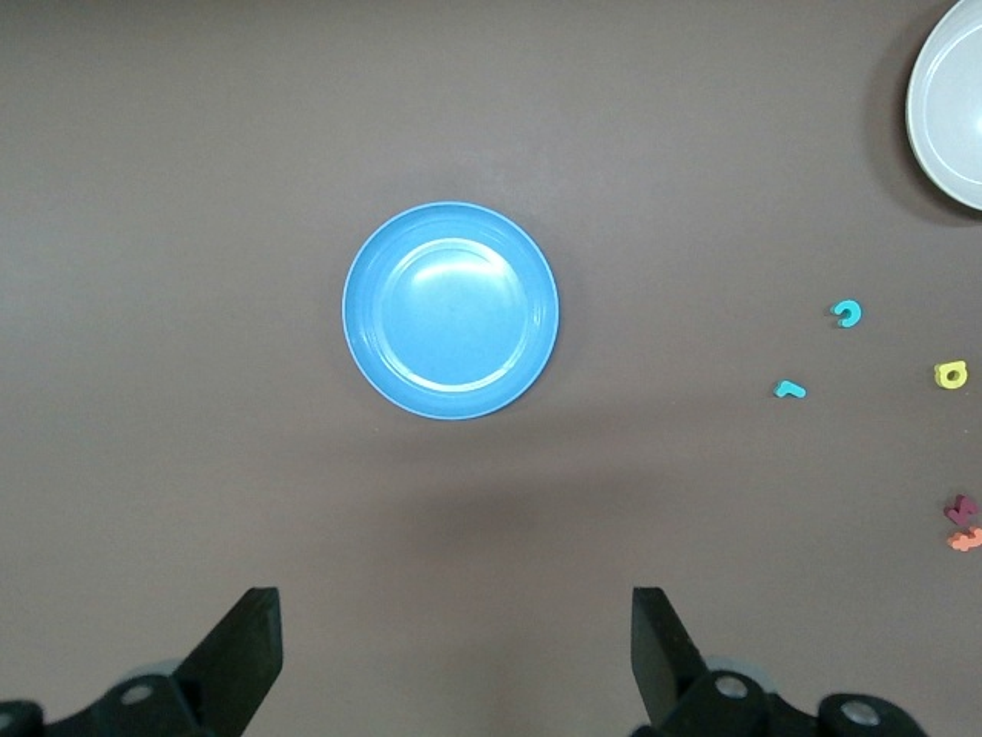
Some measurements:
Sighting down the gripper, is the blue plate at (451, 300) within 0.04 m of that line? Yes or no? No.
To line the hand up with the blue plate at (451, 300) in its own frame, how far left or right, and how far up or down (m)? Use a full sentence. To center the blue plate at (451, 300) on the tool axis, the gripper moves 0.032 m left and 0.098 m up.
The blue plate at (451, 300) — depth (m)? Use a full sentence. The distance from the camera to the blue plate at (451, 300) is 0.558 m.
